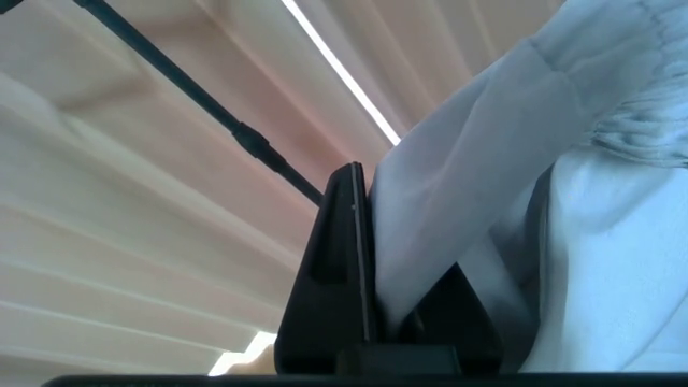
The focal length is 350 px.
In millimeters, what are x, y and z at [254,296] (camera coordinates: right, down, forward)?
(-256, 308, 1032)

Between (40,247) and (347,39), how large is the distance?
0.738 metres

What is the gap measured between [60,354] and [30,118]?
757mm

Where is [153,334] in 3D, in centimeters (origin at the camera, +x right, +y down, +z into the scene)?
(-55.0, 41.9, 101.2)

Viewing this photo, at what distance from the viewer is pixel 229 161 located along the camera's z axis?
0.704 m

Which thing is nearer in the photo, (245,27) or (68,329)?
(245,27)

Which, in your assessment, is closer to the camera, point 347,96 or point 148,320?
point 347,96

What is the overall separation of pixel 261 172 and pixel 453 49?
45.0 cm

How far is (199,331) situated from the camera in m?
1.076

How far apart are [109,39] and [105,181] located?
0.267m

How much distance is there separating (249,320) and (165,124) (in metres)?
0.742

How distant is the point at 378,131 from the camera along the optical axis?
2.469 ft

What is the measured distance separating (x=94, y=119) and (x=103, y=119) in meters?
0.014

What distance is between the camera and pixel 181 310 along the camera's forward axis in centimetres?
97.4

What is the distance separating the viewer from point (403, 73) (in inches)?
26.06

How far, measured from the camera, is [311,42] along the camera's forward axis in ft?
1.890

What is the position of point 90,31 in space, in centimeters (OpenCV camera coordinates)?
(-35.4, -22.8, 48.8)

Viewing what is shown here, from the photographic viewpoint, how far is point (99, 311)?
2.880 feet

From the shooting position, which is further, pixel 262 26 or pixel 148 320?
pixel 148 320

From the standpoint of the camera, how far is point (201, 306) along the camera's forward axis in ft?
3.270

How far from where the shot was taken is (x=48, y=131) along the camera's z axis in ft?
1.832
